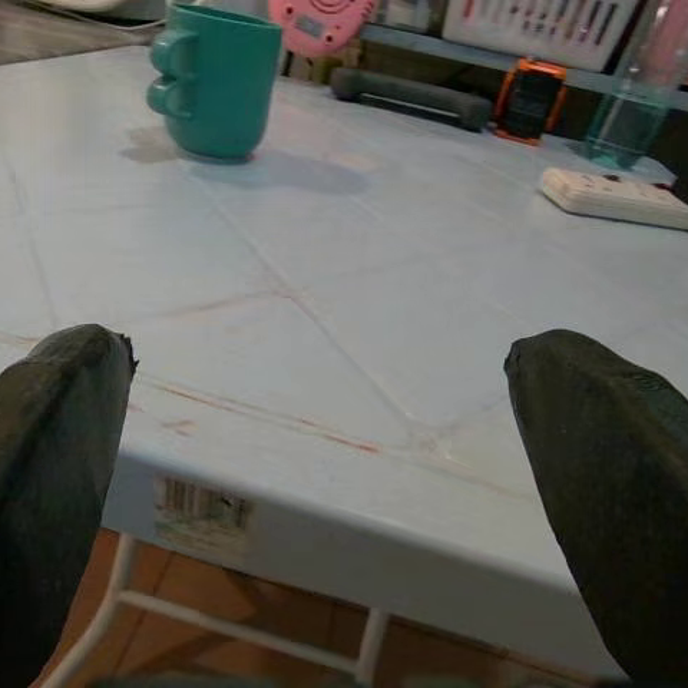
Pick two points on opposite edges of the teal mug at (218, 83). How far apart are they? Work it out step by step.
Real span: about 7.9 cm
Opposite edges: (158, 72), (270, 94)
Span in the image = sqrt((270 - 158)^2 + (94 - 72)^2) = 114 px
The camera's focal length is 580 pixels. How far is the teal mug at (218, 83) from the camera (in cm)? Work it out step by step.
Depth = focal length * real span / span in the image = 580 * 7.9 / 114 = 40.2 cm
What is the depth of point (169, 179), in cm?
38.6
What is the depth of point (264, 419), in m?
0.21
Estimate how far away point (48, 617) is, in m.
0.07
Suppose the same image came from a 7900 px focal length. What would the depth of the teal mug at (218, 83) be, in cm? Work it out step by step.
Depth = focal length * real span / span in the image = 7900 * 7.9 / 114 = 547.5 cm
